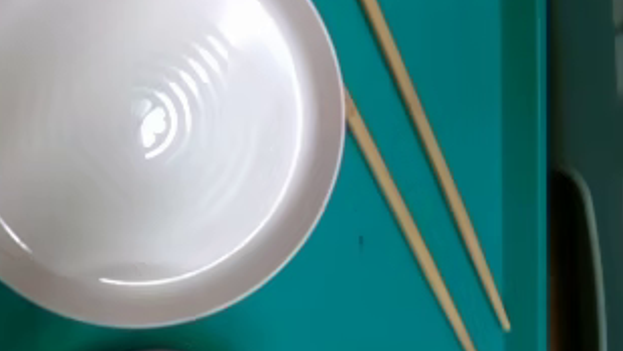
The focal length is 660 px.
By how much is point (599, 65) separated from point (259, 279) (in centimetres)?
18.5

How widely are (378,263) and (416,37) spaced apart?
0.378 feet

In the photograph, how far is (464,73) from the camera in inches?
13.79

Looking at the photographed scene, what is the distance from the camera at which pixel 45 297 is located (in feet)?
0.921

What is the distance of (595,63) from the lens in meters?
0.329

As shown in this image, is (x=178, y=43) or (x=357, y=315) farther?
(x=357, y=315)

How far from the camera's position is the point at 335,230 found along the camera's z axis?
1.112 feet

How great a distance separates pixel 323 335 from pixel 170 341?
0.080 meters

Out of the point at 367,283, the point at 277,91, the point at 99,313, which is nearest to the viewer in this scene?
the point at 99,313

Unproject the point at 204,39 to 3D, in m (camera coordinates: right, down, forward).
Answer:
(-0.050, -0.063, 0.302)

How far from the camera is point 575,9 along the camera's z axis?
1.095ft

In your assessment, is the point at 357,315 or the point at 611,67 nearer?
the point at 611,67

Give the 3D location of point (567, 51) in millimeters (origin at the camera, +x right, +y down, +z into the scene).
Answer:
(121, -60, 342)

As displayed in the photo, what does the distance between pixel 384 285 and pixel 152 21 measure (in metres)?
0.178

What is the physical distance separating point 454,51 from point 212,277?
166 mm

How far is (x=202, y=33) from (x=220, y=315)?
0.454 feet

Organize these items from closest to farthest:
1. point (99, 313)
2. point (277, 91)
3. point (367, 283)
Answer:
1. point (99, 313)
2. point (277, 91)
3. point (367, 283)

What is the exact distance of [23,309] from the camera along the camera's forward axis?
29.4 cm

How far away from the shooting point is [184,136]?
306 millimetres

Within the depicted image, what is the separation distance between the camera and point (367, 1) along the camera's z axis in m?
0.325

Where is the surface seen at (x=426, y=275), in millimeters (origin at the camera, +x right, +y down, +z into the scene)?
(58, 52, 355)

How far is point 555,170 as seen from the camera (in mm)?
365

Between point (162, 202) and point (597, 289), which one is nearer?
point (162, 202)
